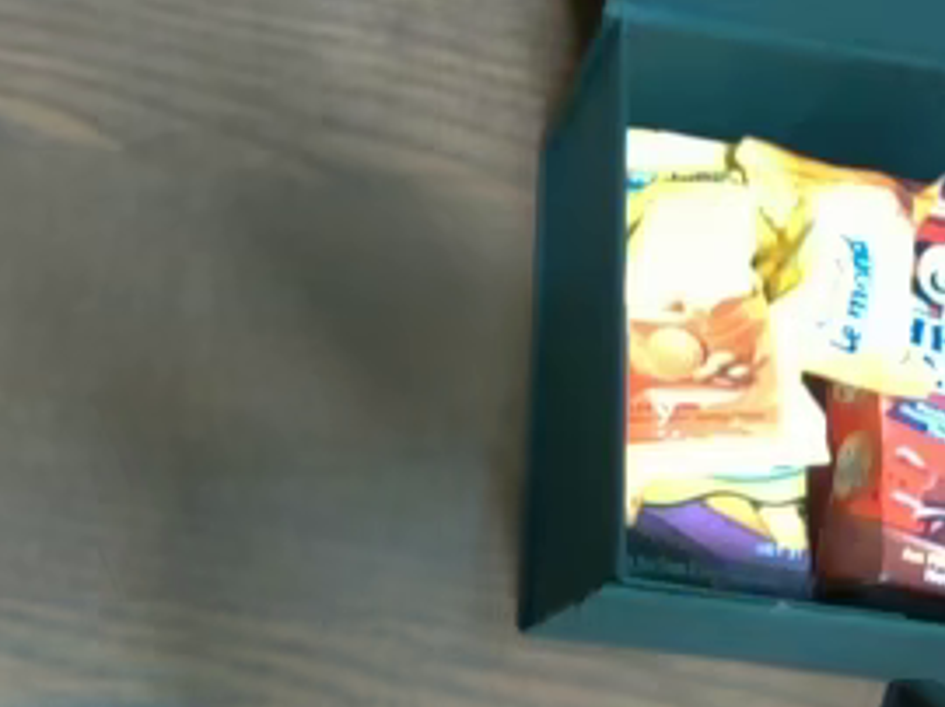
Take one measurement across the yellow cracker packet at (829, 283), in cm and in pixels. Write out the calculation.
Physical size ≈ 6.3 cm
Opposite edges: (825, 376), (836, 170)
Apparent size = √((836 − 825)² + (376 − 170)²) = 206 px
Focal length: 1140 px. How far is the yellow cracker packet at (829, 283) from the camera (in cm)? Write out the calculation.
Depth = focal length × physical size / apparent size = 1140 × 6.3 / 206 = 34.9 cm
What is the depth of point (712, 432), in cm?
34.3
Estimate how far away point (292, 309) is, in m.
0.388
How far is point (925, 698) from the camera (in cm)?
8.7
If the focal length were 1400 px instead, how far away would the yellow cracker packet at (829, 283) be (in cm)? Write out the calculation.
Depth = focal length × physical size / apparent size = 1400 × 6.3 / 206 = 42.8 cm
